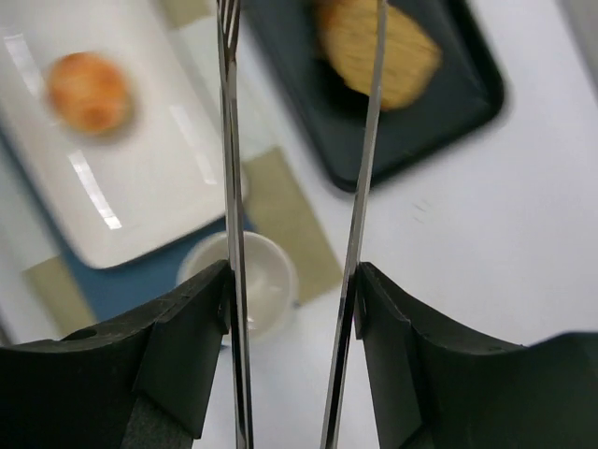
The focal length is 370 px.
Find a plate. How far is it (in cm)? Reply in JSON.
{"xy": [125, 194], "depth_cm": 31.8}
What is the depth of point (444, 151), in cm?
41.1
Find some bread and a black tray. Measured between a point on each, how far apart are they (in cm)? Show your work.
Bread: pixel (88, 89), depth ~ 28.9 cm
Black tray: pixel (463, 97), depth ~ 42.2 cm
Offset in the image plane ~ 35.8 cm
Depth offset = 42.2 - 28.9 = 13.3 cm
Distance = sqrt(offset in the image plane**2 + depth offset**2) = sqrt(35.8**2 + 13.3**2) = 38.2 cm
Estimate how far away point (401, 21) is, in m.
0.329
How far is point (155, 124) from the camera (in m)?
0.328
